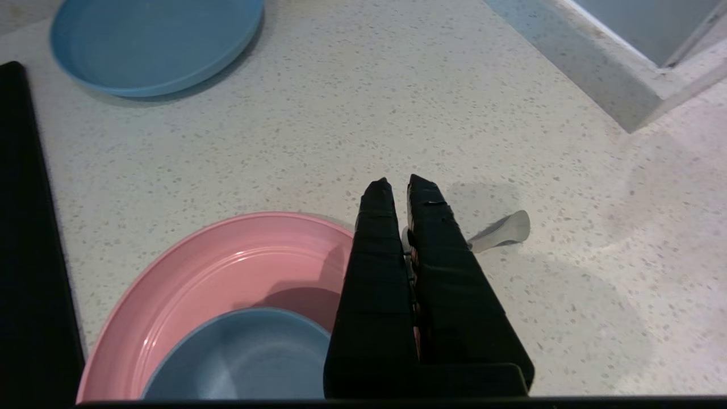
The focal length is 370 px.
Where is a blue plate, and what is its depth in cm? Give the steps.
Position in the image: (153, 46)
Edges: (51, 49), (247, 49)
Span in pixels = 247 - 51 = 196 px
Actual span ≈ 18.1 cm
Depth = focal length × actual span / span in pixels = 370 × 18.1 / 196 = 34.2 cm
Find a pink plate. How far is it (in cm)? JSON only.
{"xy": [227, 261], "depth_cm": 25.3}
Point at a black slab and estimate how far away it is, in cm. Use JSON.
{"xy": [23, 227], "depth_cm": 28.1}
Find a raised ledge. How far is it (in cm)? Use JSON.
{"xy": [596, 73], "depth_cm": 29.1}
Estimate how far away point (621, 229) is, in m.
0.255
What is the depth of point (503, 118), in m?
0.303
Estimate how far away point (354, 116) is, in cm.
31.6
